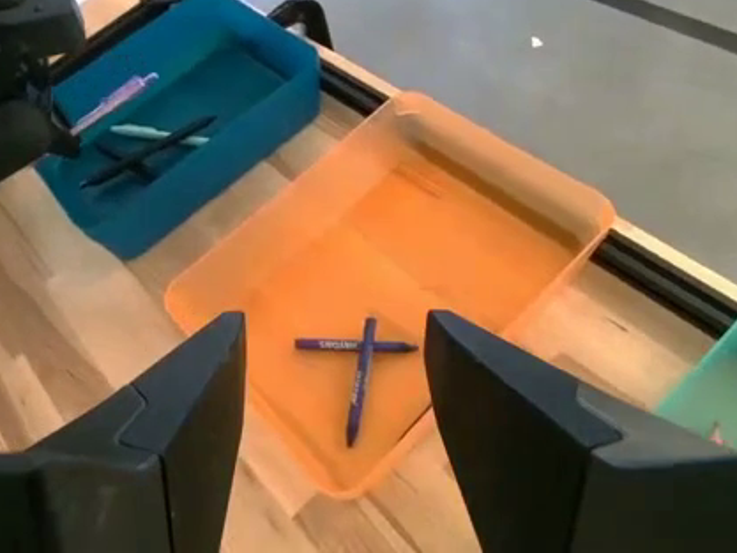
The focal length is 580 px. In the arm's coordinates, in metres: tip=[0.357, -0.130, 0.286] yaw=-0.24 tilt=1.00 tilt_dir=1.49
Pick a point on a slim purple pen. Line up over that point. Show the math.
Slim purple pen: pixel (370, 322)
Where the gripper would land: (424, 546)
Offset right in the image ≈ -0.018 m
Offset up in the image ≈ 0.142 m
Image right, in the arm's axes = (cos(yaw), sin(yaw)) = (cos(-0.24), sin(-0.24)) = (0.971, -0.238)
Image up, in the arm's axes = (-sin(yaw), cos(yaw)) = (0.238, 0.971)
Move = offset right × image right + offset up × image up = -0.018 × (0.971, -0.238) + 0.142 × (0.238, 0.971) = (0.016, 0.142) m
New position = tip + move = (0.357, -0.130) + (0.016, 0.142) = (0.373, 0.012) m
Length of the move = √(0.016² + 0.142²) = 0.143 m
Already lined up (within 0.02 m)? 0.143 ≥ 0.02, so no
